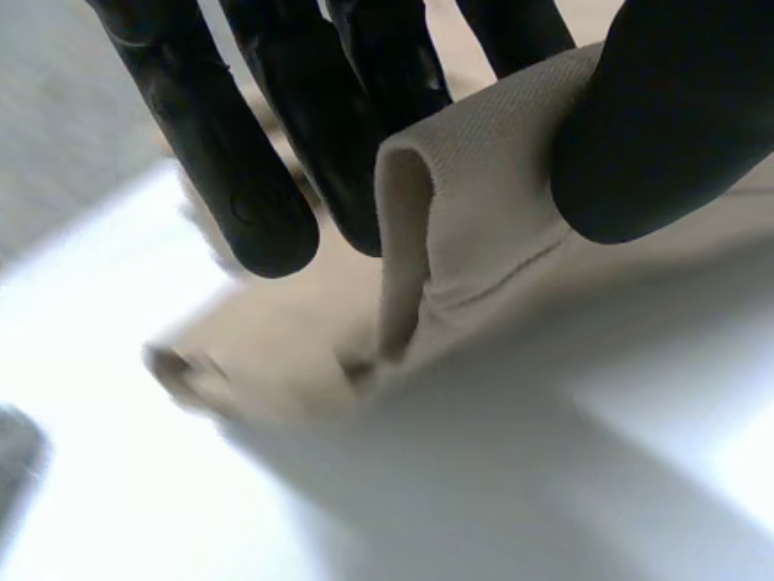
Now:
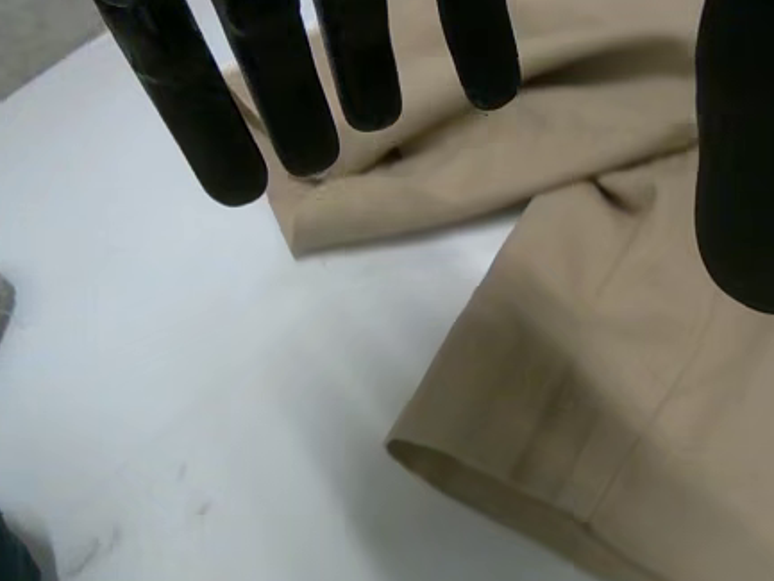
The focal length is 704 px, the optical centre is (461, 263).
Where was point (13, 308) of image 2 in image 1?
[35, 464]
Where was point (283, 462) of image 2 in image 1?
out of view
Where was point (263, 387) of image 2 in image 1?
out of view
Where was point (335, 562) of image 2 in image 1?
out of view
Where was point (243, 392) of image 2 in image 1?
out of view
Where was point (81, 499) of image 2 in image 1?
out of view
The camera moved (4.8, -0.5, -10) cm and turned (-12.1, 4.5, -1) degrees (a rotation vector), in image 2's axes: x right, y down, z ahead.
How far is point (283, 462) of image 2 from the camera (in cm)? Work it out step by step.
In image 1: out of view, so can't triangulate
Depth ≈ 27.2 cm
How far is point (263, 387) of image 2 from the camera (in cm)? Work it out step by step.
In image 1: out of view, so can't triangulate
Depth ≈ 29.9 cm
